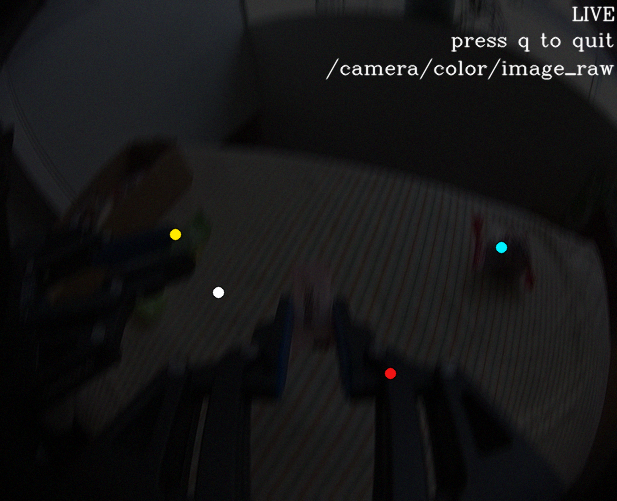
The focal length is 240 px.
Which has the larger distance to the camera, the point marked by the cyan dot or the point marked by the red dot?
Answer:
point marked by the cyan dot
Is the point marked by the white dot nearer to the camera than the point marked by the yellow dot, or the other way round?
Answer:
point marked by the yellow dot
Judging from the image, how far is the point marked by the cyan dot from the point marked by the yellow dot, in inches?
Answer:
9.9
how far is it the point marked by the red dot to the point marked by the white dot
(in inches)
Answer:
6.6
